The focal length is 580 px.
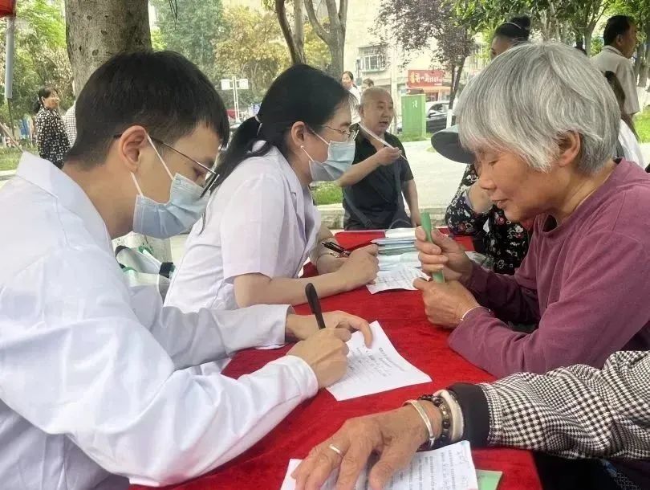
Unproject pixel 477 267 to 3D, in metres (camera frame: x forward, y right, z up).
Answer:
(1.92, 0.50, -0.07)

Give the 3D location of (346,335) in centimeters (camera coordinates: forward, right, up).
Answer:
(143, 5, -22)

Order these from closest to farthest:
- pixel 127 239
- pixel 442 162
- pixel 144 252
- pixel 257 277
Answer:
1. pixel 257 277
2. pixel 144 252
3. pixel 127 239
4. pixel 442 162

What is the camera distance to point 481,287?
1894 mm

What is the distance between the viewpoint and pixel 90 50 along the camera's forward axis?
3.09 meters

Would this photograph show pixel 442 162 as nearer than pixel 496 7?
No

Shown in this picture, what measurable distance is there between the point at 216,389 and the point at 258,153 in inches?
52.8

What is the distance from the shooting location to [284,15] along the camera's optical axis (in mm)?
5207

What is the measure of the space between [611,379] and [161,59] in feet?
4.01

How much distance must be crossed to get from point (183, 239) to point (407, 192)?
11.0 ft

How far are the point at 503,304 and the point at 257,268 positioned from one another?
0.81m

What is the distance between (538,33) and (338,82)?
6.71m

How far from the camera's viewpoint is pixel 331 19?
24.5 feet

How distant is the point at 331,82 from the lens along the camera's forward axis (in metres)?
2.35

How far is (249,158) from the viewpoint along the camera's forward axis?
7.04ft

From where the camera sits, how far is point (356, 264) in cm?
212

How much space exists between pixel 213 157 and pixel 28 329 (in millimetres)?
712

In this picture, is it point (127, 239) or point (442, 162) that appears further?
point (442, 162)

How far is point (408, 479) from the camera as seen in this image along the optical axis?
3.11 ft

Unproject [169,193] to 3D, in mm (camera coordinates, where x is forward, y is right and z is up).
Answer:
(1407, -376, 123)

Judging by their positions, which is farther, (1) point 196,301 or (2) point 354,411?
(1) point 196,301

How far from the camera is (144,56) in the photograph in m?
1.39

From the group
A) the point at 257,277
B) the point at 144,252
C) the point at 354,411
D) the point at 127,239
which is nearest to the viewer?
the point at 354,411
